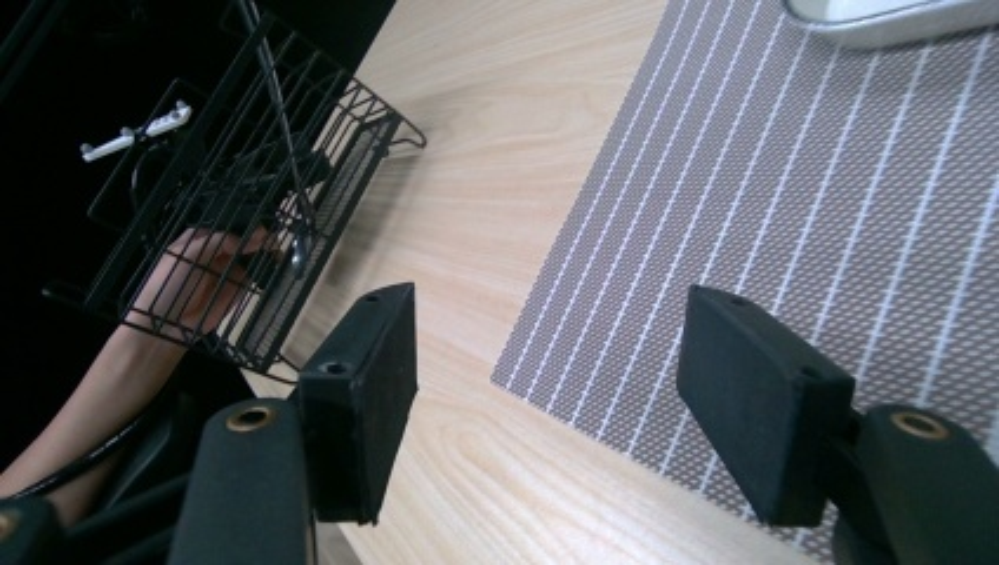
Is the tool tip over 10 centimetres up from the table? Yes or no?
no
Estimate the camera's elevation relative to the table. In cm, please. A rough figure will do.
15 centimetres
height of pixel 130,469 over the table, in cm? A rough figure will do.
4 centimetres
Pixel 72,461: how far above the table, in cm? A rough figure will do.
8 centimetres
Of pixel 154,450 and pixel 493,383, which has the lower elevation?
pixel 493,383
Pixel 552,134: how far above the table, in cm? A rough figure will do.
0 centimetres
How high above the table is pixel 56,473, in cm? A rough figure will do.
8 centimetres
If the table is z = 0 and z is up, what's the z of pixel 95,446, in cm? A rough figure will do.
7 centimetres
